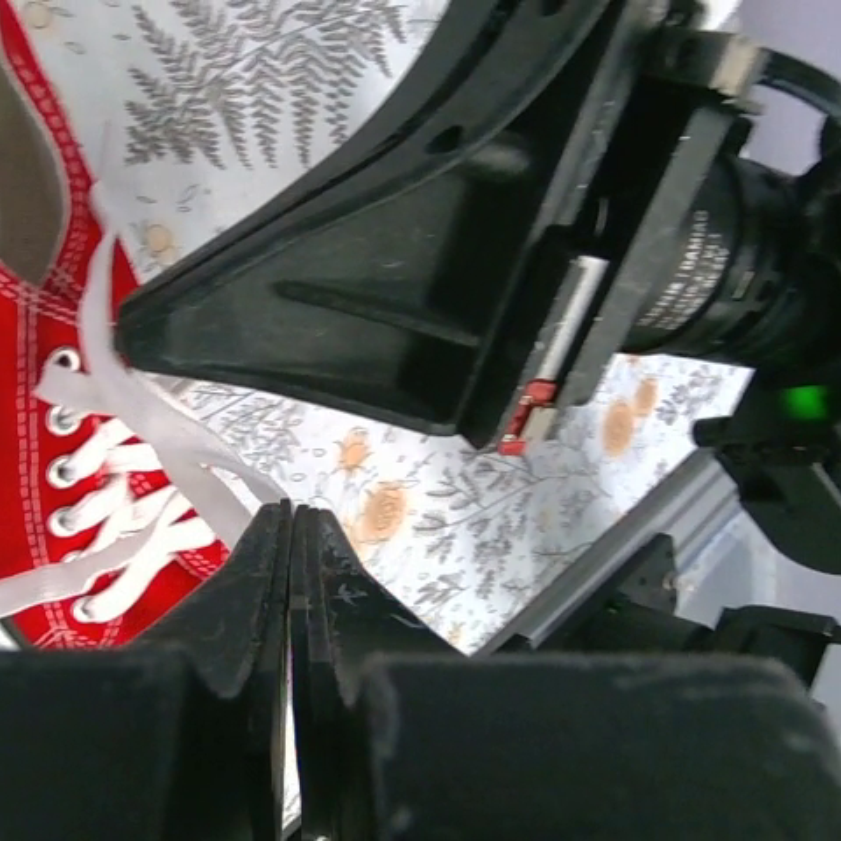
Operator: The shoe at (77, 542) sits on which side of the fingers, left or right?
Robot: left
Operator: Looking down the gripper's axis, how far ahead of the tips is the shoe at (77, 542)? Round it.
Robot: 3 centimeters
